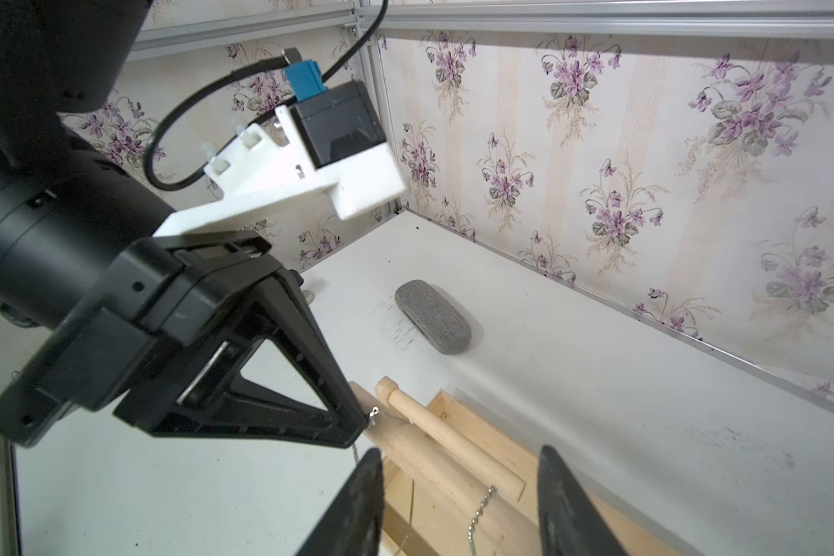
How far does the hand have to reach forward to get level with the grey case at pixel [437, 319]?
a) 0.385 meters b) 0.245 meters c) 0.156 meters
a)
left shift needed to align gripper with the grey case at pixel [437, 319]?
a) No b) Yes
b)
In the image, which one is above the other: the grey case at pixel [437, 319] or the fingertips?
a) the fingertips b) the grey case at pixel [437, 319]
b)
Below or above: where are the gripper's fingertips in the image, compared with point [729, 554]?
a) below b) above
b)
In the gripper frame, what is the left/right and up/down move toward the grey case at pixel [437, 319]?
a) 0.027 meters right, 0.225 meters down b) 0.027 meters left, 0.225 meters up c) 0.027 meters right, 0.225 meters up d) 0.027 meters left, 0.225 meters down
d)
